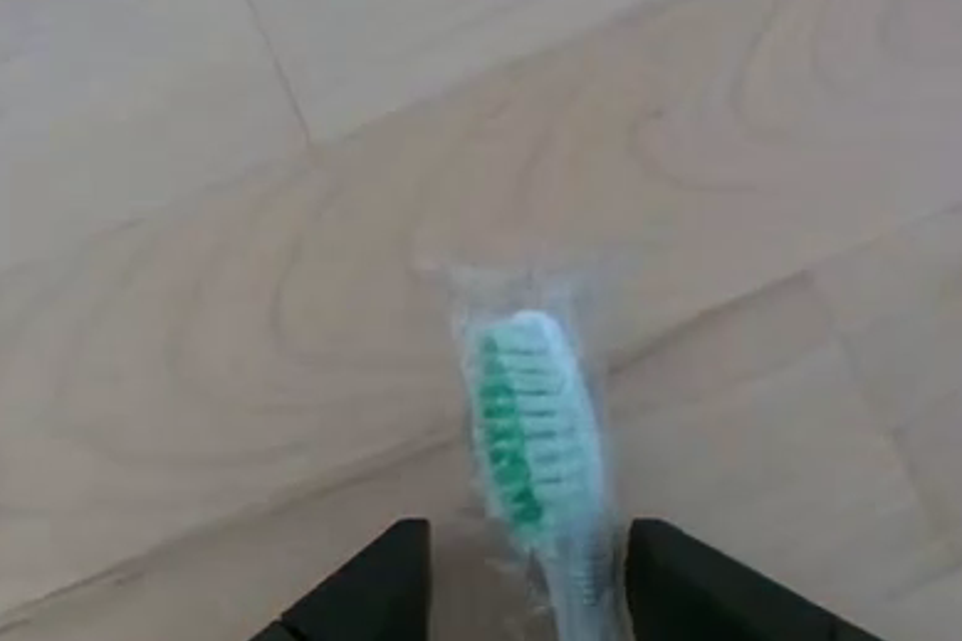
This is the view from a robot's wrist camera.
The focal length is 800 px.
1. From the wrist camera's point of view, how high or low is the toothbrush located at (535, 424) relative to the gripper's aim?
up: 22 mm
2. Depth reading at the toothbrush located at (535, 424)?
91 mm
